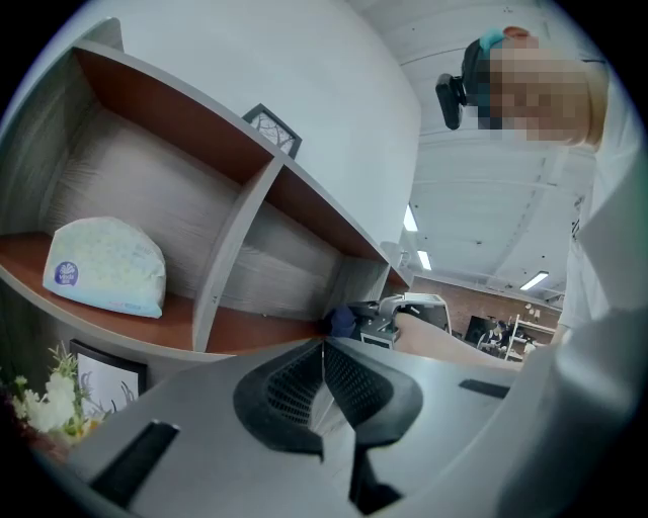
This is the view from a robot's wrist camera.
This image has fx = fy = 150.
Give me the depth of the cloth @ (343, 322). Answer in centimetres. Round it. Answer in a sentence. Measured from the camera, the cloth @ (343, 322) is 27 centimetres away.
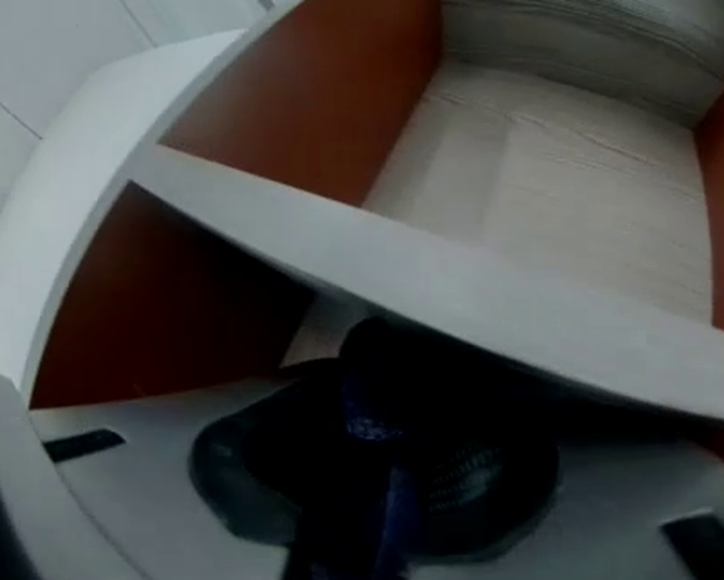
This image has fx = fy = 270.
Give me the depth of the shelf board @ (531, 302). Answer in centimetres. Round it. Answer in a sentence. Measured from the camera, the shelf board @ (531, 302) is 3 centimetres away.
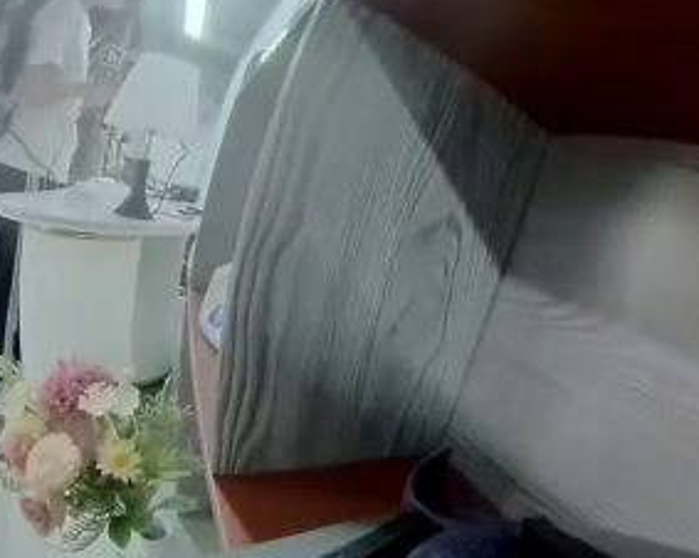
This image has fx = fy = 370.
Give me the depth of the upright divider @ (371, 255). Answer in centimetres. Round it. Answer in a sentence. Measured from the camera, the upright divider @ (371, 255) is 17 centimetres away.
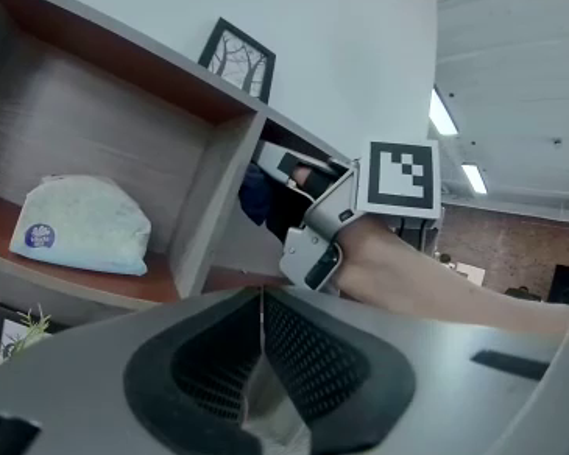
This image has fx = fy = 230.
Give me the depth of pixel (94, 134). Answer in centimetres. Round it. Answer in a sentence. Measured from the camera, pixel (94, 134) is 22 centimetres away.
